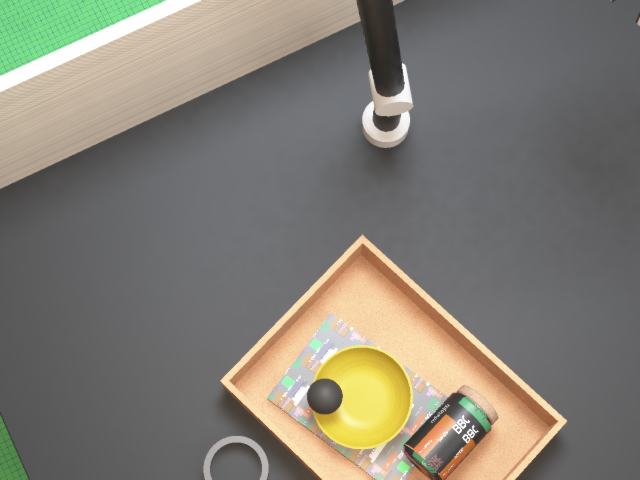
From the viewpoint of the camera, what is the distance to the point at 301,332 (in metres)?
1.918

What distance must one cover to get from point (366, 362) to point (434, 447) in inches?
6.57

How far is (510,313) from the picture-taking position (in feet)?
6.328

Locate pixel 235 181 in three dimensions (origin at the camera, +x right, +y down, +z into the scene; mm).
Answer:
(-132, -91, 1981)

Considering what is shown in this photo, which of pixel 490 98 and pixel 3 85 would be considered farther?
pixel 490 98

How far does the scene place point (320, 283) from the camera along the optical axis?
1.864 m

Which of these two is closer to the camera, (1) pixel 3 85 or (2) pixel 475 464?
(1) pixel 3 85

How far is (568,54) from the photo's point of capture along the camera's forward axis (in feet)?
6.678

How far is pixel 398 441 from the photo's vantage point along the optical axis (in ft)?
6.120

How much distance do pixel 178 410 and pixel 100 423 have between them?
0.117 metres

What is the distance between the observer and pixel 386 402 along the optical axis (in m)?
1.864

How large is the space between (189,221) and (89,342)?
0.239 metres

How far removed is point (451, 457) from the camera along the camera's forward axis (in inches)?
70.61

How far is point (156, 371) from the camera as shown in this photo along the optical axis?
190.6 cm

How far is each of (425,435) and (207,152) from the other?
561 mm

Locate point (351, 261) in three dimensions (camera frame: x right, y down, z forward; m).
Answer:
(0.048, 0.033, 1.924)

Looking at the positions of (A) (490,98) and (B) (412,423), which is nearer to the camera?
(B) (412,423)
